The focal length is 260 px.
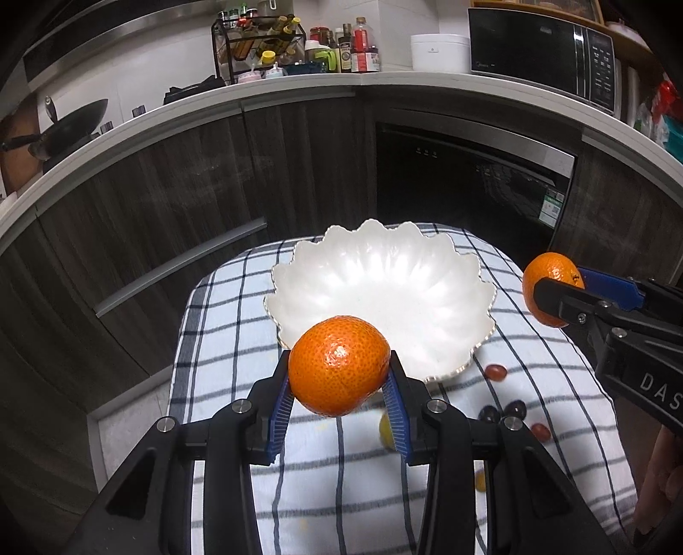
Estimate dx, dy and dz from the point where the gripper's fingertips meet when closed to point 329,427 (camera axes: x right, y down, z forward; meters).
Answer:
(-0.009, 0.107, 0.117)

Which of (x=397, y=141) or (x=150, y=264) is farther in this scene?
(x=397, y=141)

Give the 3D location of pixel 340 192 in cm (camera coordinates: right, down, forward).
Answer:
(0.8, -32.7, 83.1)

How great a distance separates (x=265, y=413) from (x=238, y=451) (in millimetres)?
18

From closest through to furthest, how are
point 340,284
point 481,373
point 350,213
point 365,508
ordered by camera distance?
point 365,508, point 481,373, point 340,284, point 350,213

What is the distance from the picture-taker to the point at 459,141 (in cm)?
51.6

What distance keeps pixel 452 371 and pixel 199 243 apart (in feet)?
2.177

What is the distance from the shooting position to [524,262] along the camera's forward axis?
53.2 centimetres

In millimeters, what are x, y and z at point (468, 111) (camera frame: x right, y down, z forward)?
(302, -415, 447)

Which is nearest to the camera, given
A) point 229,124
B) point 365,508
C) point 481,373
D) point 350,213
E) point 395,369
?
point 395,369

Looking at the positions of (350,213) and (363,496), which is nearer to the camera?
(363,496)

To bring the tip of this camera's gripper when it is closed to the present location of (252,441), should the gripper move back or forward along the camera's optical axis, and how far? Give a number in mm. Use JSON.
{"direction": "back", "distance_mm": 66}

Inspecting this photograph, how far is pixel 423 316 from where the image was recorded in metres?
0.342

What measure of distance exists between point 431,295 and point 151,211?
2.081 ft

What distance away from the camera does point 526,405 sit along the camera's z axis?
226 millimetres

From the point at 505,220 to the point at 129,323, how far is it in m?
1.052

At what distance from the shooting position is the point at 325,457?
222mm

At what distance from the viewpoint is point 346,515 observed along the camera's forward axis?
6.86 inches

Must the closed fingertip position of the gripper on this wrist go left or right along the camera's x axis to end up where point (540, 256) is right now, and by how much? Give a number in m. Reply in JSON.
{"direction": "right", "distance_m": 0.121}

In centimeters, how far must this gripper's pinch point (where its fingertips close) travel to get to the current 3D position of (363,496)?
16.9

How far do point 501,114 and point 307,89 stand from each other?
0.496 metres

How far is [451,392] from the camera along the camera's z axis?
262mm

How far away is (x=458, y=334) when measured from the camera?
301 mm

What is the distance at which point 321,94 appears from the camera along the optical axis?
58.5cm

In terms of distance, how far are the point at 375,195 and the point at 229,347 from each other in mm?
744

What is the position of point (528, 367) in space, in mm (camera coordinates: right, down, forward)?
(243, 98, 261)

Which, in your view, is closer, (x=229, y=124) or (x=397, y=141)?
(x=229, y=124)
